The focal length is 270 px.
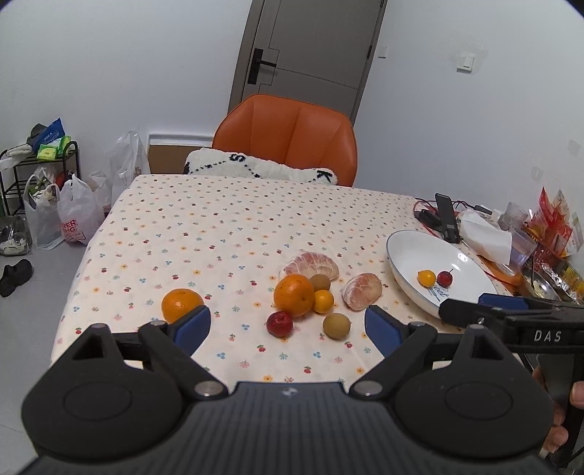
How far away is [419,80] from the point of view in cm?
116.1

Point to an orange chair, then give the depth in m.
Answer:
(288, 137), 0.876 m

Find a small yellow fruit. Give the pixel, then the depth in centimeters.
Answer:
[426, 277], 35.5 centimeters

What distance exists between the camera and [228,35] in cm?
122.4

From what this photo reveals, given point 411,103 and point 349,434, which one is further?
point 411,103

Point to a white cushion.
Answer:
[259,168]

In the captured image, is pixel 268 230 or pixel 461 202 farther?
pixel 461 202

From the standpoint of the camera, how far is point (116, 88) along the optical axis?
1.183m

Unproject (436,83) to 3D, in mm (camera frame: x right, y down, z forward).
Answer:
(750, -823, 1058)

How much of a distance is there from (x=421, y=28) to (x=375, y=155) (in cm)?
89.1

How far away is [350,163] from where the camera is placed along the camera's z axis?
2.636 feet

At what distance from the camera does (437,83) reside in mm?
1050

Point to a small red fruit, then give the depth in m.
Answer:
[445, 279], 0.363 m

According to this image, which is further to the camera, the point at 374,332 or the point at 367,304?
the point at 367,304

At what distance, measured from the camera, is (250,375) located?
208mm

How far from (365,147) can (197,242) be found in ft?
5.266

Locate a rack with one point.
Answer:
(36, 161)

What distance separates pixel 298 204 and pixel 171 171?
1.328 metres

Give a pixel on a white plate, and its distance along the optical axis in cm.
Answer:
(412, 252), 41.2 cm

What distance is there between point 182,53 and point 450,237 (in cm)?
162.3

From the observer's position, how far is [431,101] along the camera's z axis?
110.9 centimetres

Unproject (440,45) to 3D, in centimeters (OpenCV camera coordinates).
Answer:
(78.5, -103.3, 96.4)

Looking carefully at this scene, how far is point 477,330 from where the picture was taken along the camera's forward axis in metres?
0.081
